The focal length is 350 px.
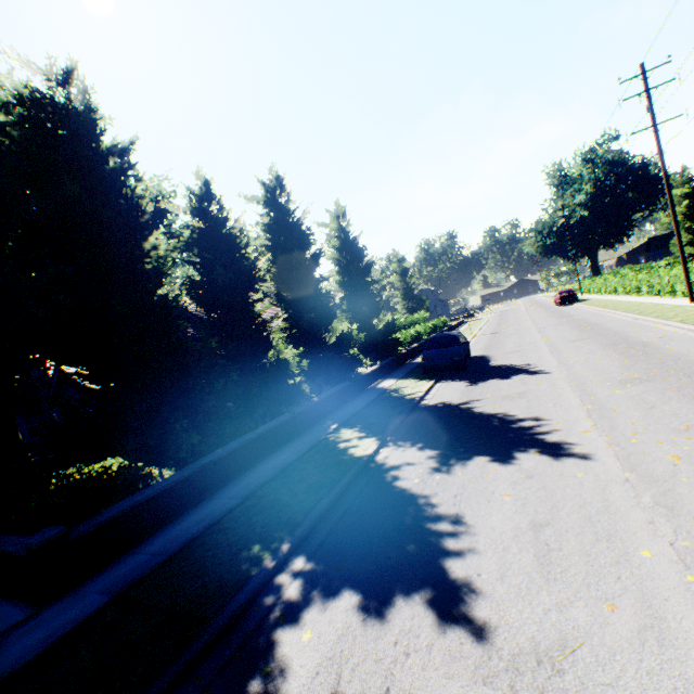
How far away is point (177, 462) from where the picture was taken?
7984 millimetres

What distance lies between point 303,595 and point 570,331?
19.8 meters

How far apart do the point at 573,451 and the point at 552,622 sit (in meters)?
3.54

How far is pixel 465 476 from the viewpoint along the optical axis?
233 inches

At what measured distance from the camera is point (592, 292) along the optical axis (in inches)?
1649

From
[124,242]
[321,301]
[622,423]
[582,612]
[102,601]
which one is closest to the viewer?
[582,612]

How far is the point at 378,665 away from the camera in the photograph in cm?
303

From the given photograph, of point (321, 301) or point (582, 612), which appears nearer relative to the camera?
point (582, 612)

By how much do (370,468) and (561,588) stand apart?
4278 mm

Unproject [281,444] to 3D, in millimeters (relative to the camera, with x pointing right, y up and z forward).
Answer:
(-1976, -2924, 10453)

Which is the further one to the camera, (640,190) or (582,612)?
(640,190)

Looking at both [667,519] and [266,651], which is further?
[667,519]

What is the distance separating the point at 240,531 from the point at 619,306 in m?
27.7

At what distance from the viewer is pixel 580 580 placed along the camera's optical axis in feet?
11.0

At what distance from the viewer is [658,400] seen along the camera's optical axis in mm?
7016

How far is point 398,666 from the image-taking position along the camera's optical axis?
9.75 feet

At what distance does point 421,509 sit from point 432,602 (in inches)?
69.8

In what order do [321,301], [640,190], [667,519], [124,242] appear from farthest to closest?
[640,190] > [321,301] > [124,242] > [667,519]

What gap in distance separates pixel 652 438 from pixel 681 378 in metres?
3.57

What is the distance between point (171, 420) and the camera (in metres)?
7.62

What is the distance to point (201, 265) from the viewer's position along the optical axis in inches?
462

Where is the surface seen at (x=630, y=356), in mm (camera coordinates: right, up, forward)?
(8868, -288, 10852)

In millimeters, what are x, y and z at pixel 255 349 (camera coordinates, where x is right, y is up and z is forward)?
(-3152, -93, 11938)
